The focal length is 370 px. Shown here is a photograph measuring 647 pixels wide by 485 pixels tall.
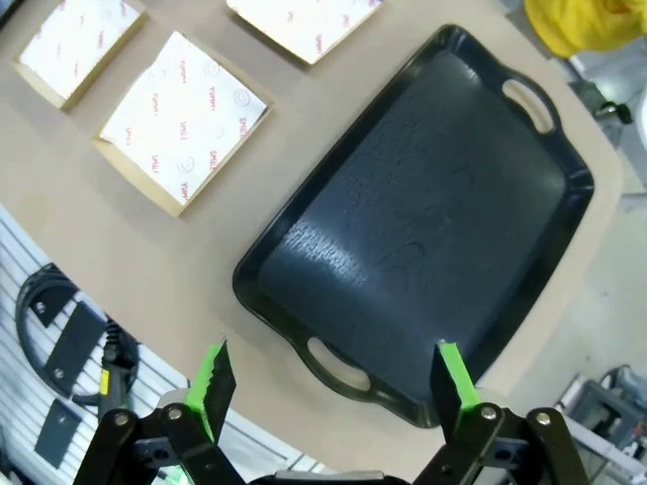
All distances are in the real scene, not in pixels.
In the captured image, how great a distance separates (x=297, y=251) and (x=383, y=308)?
10.9 centimetres

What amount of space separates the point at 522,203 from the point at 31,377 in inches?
31.07

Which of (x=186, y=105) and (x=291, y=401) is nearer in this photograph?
(x=186, y=105)

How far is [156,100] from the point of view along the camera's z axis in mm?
329

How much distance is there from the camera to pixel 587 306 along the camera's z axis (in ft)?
5.111

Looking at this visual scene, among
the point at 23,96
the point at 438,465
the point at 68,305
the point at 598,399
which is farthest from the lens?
the point at 598,399

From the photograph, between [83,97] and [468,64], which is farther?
[468,64]

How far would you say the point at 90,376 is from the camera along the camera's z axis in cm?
47.5

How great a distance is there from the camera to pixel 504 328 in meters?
0.387

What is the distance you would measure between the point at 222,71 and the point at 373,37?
17.2 centimetres

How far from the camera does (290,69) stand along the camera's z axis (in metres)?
0.353

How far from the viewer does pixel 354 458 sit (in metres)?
0.392

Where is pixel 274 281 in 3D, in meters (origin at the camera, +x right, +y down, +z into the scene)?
(-0.050, 0.030, 0.359)

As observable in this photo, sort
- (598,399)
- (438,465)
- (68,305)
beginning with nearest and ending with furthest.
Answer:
(438,465)
(68,305)
(598,399)

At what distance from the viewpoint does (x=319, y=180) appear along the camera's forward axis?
1.156 ft

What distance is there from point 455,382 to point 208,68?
34.9 cm

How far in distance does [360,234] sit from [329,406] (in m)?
0.192

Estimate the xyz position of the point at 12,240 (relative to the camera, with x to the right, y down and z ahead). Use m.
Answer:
(-0.504, -0.016, 0.439)

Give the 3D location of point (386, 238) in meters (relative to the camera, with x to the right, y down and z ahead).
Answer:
(0.064, -0.012, 0.373)

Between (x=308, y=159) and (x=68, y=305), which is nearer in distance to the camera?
(x=308, y=159)

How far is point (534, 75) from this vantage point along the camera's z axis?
39.7 cm

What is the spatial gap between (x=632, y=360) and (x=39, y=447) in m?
2.833

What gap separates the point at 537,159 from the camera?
0.398 metres
